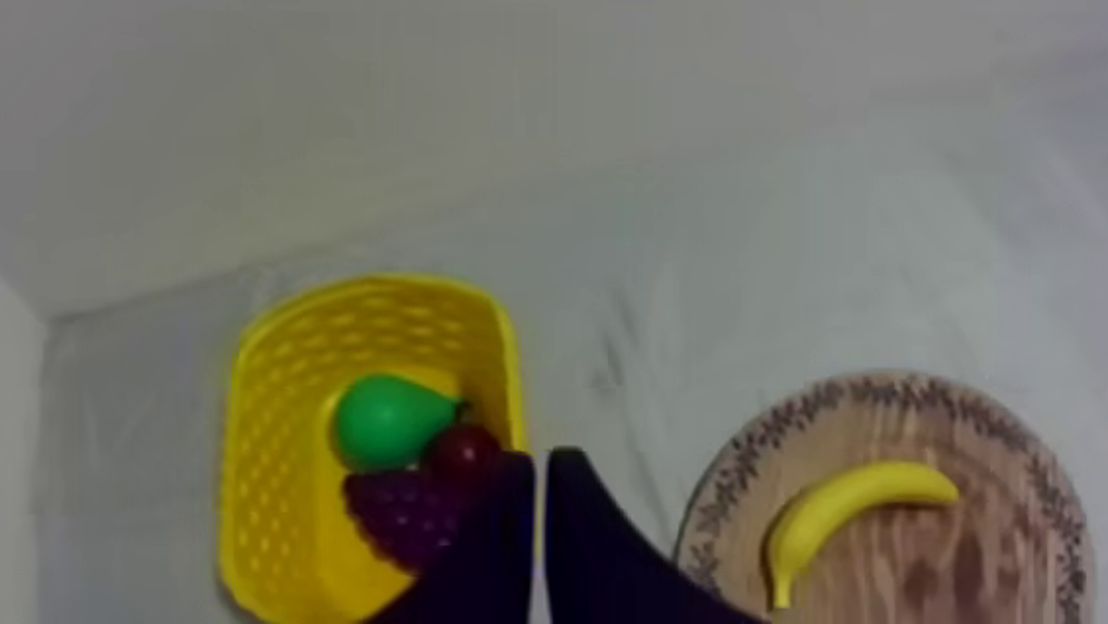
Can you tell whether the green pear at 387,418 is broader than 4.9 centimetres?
yes
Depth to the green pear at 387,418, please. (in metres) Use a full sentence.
The green pear at 387,418 has a depth from the camera of 0.503 metres.
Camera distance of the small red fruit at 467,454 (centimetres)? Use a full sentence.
Measured from the camera, the small red fruit at 467,454 is 49.2 centimetres away.
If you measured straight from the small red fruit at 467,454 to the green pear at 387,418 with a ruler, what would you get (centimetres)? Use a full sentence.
The distance separating the small red fruit at 467,454 and the green pear at 387,418 is roughly 6.0 centimetres.
